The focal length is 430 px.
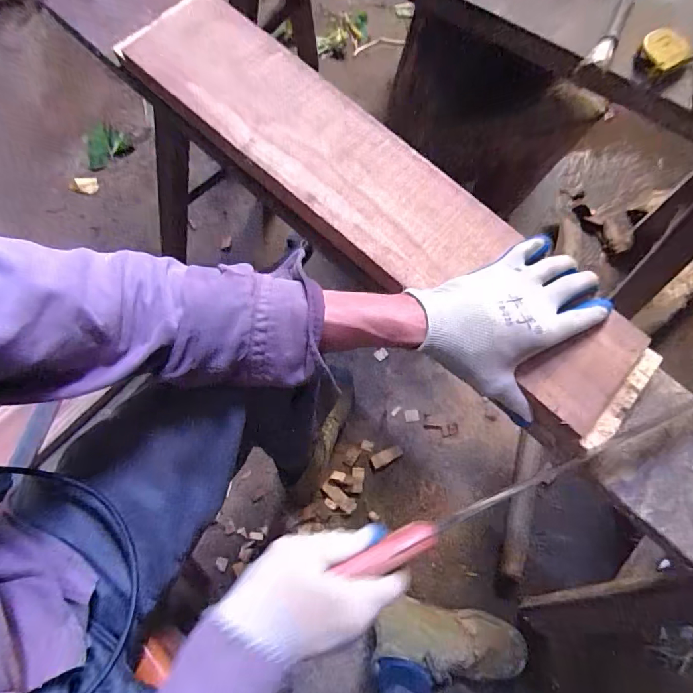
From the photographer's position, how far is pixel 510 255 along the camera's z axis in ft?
1.29

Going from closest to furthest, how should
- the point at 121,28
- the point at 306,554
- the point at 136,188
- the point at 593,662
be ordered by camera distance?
the point at 306,554, the point at 121,28, the point at 593,662, the point at 136,188

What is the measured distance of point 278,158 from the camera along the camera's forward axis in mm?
443

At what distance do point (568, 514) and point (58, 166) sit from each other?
1375 mm

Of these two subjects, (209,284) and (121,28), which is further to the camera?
(121,28)

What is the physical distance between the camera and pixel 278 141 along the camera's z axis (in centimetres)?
45.1

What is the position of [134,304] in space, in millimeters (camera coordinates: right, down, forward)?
(-160, -32, 319)

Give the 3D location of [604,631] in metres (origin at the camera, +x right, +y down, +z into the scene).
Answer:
(0.468, 0.517, 0.797)

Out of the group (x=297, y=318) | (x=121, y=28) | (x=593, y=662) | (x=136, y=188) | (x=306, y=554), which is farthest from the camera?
(x=136, y=188)

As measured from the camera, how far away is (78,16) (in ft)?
1.81

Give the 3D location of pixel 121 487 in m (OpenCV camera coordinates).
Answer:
(-0.204, 0.127, 0.385)

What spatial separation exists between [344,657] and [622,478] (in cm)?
61.4

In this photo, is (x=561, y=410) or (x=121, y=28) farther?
(x=121, y=28)

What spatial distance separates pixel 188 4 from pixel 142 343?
0.47m

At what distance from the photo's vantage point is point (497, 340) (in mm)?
353

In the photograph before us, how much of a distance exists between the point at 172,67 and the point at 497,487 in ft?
2.78

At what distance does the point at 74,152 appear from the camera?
1030 millimetres

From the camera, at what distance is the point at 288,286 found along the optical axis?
35.8 cm

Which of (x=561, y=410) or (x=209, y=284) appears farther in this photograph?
(x=561, y=410)

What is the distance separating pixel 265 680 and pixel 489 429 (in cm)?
69.3

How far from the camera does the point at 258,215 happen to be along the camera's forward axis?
0.99 m

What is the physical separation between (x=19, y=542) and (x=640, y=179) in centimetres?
136.3

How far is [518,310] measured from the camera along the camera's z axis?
36.4cm
